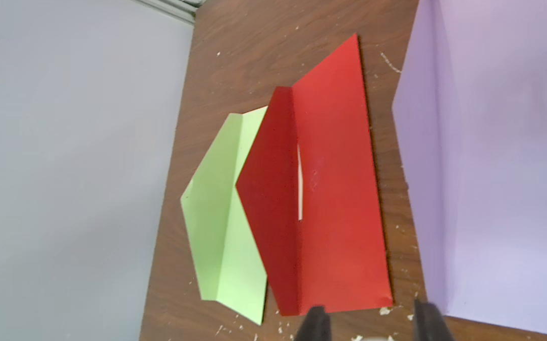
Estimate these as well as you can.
Between the point at (290,71) and the point at (241,187), the lens is nearest to the point at (241,187).
Of the two, the point at (18,20) and the point at (263,143), the farther is the point at (18,20).
From the viewpoint of this photo, the point at (345,23) is 34 centimetres away.
